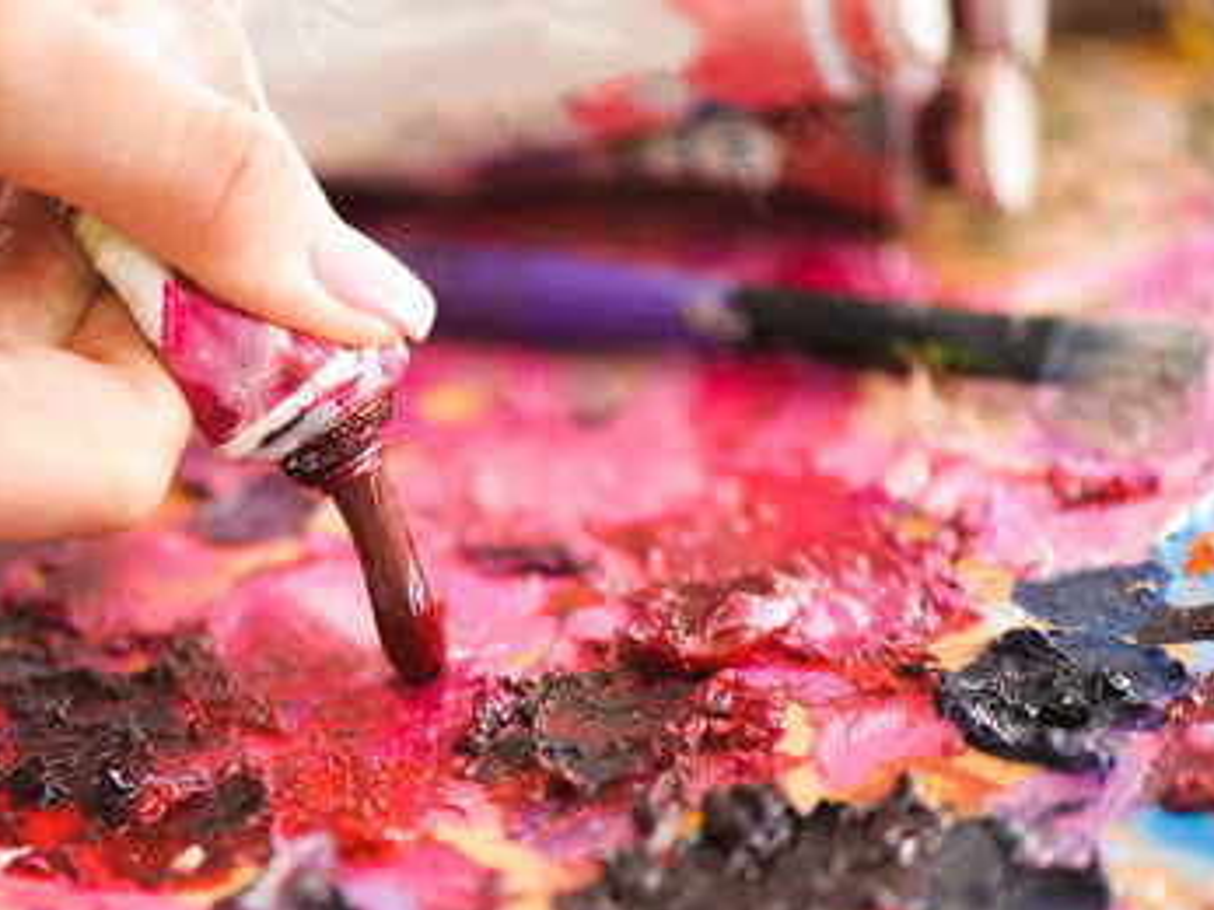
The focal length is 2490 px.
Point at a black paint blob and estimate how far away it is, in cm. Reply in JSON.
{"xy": [820, 908], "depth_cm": 23.4}
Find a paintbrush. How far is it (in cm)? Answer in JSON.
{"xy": [788, 320], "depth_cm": 33.4}
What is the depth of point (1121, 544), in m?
0.285
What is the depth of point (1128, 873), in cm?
23.7
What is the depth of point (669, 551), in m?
0.294
